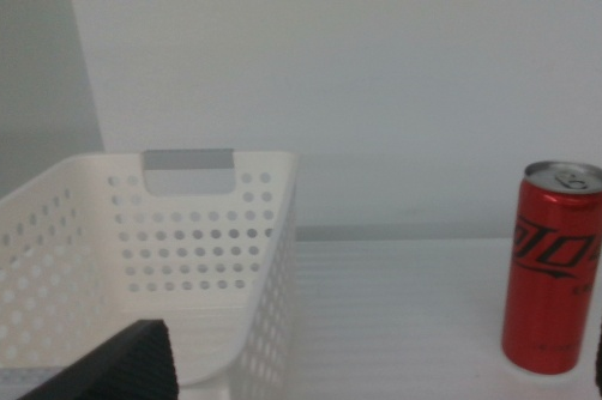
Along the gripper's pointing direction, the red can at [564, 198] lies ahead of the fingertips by 21cm.
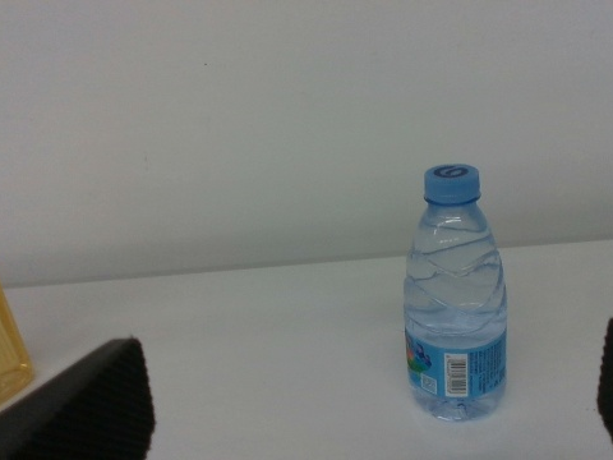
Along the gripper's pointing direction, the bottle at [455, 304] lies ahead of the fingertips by 20cm.
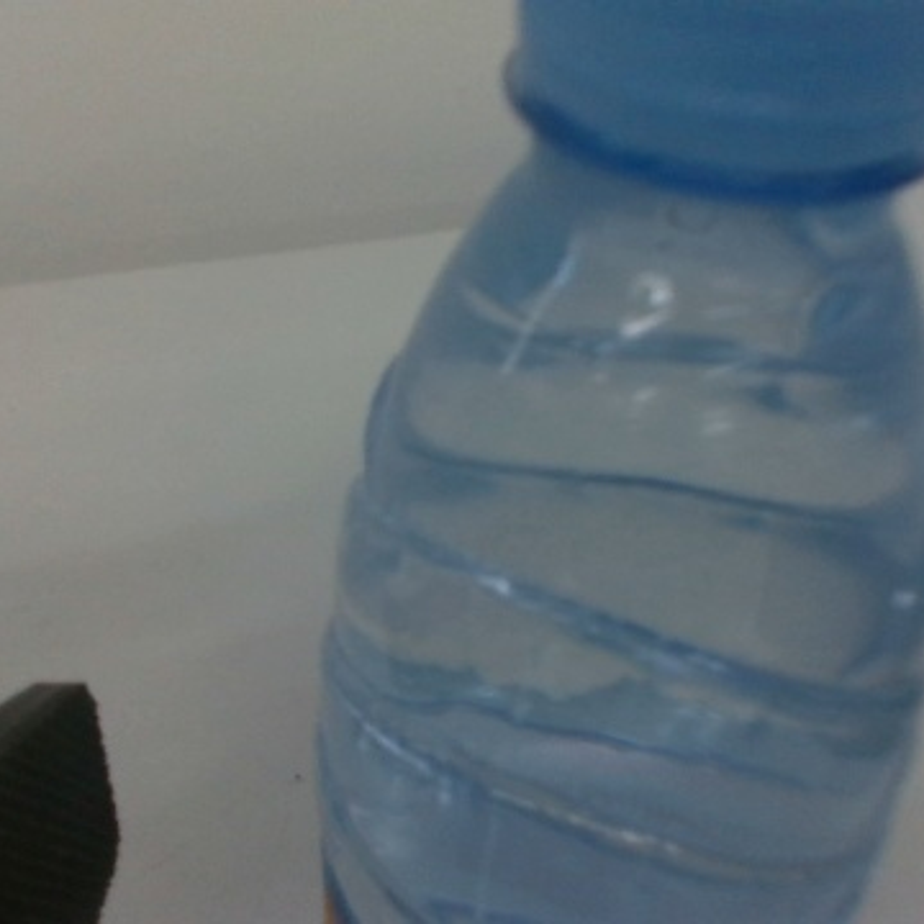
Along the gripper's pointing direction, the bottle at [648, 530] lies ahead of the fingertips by 14cm.
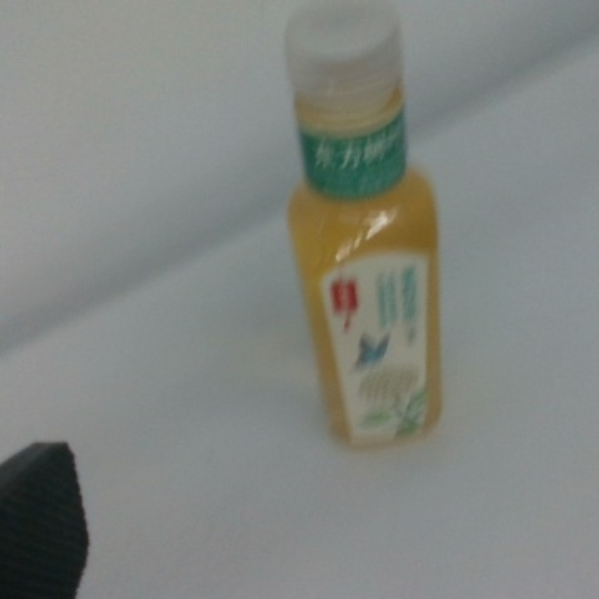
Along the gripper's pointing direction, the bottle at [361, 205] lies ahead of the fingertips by 18cm.
